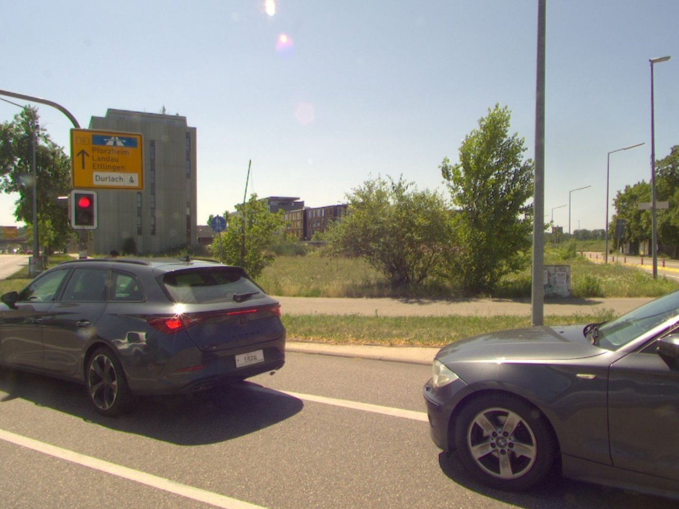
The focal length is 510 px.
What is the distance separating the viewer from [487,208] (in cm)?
1689

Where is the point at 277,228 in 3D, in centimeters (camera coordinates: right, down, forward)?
(-256, -102, 2109)

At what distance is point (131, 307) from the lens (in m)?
4.77

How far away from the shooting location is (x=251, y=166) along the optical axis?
69.0 ft

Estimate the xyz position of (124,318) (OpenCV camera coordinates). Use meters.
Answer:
(-1.97, 0.56, 4.71)

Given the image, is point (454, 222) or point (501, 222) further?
point (454, 222)

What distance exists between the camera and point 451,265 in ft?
58.0

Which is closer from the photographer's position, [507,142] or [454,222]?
[507,142]

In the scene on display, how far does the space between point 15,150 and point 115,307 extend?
33656 millimetres

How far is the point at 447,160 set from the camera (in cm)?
1749

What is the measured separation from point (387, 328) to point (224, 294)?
524cm

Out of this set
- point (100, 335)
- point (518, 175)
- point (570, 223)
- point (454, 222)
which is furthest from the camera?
point (570, 223)

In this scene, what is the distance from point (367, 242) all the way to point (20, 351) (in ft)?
45.0

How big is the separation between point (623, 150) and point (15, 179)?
142 ft

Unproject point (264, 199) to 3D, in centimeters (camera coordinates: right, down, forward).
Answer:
(-311, -221, 2137)

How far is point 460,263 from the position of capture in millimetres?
17823

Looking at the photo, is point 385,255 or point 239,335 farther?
point 385,255

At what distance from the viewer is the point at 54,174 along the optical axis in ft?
123

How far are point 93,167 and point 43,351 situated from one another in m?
9.23

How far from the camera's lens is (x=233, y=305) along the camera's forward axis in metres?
4.95

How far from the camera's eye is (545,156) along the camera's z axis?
29.0 feet

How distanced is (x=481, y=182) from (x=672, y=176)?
2603 inches

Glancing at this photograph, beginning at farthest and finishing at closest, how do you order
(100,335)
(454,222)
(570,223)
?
(570,223) > (454,222) > (100,335)
